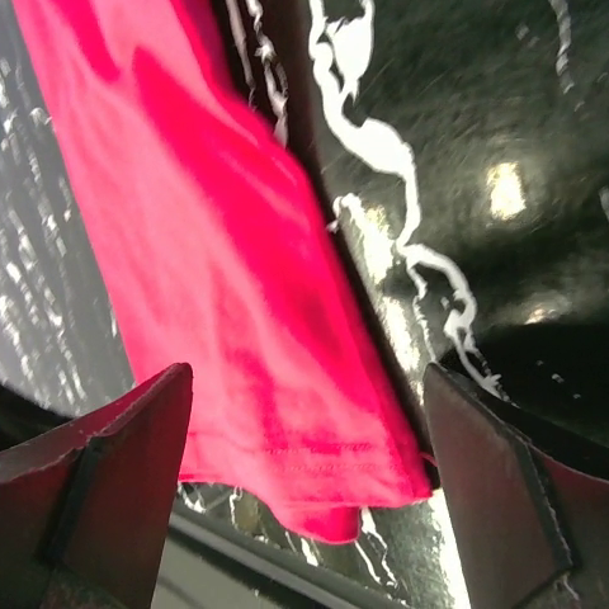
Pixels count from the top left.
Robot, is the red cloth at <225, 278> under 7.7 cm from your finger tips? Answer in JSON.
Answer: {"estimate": true}
